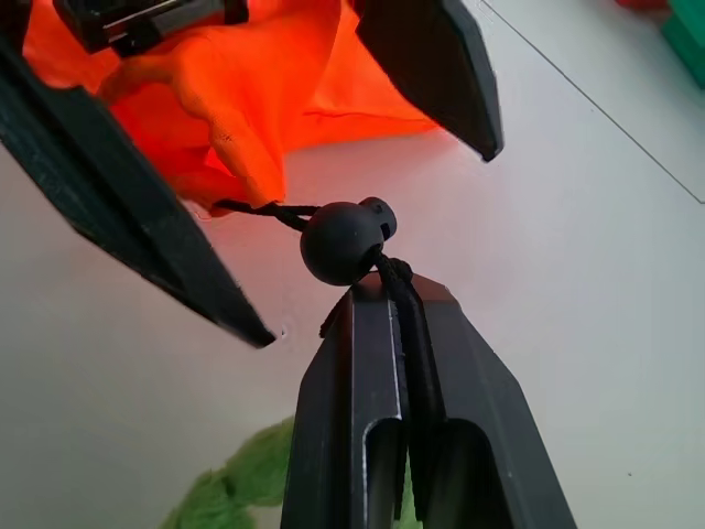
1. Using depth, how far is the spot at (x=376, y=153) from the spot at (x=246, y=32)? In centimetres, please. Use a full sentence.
The vector from the spot at (x=376, y=153) to the spot at (x=246, y=32) has a length of 10.2cm.
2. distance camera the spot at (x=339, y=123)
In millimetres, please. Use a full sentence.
From the viewpoint of this photo, the spot at (x=339, y=123) is 183mm away.
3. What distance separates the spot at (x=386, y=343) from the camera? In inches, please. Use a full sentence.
The spot at (x=386, y=343) appears at a camera distance of 2.7in.
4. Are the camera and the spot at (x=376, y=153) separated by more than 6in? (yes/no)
yes
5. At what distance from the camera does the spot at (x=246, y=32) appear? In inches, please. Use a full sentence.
The estimated depth of the spot at (x=246, y=32) from the camera is 4.4in.
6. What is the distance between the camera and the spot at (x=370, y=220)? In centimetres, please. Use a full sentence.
Looking through the camera, the spot at (x=370, y=220) is about 9.4cm away.
